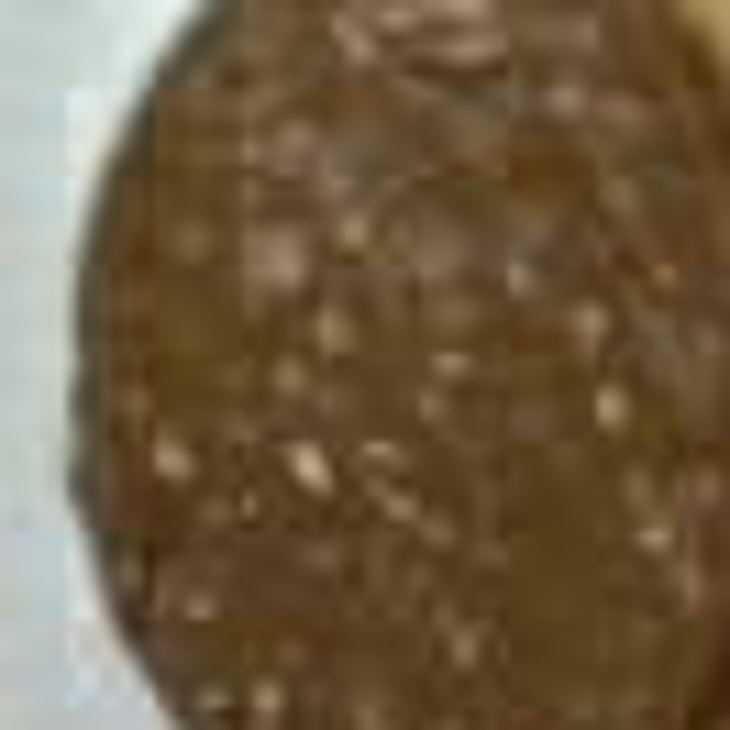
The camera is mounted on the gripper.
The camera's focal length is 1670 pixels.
Question: How far back from the lens is point (425,724)? A rough figure will do. Don't use digits.
Answer: One hundred ten millimetres.

Question: How far back from the lens is point (5,569)? A rough figure will do. Don't use digits.
Answer: One hundred eighty-two millimetres.

Question: How far back from the lens is point (624,569)? A rough figure will do. Don't use digits.
Answer: One hundred fourteen millimetres.

Question: How far back from the lens is point (237,16)? A rough figure will do. Don't use digits.
Answer: One hundred thirty-four millimetres.

Question: How far back from the lens is point (580,60)? A rough figure will do. Don't use digits.
Answer: One hundred sixteen millimetres.

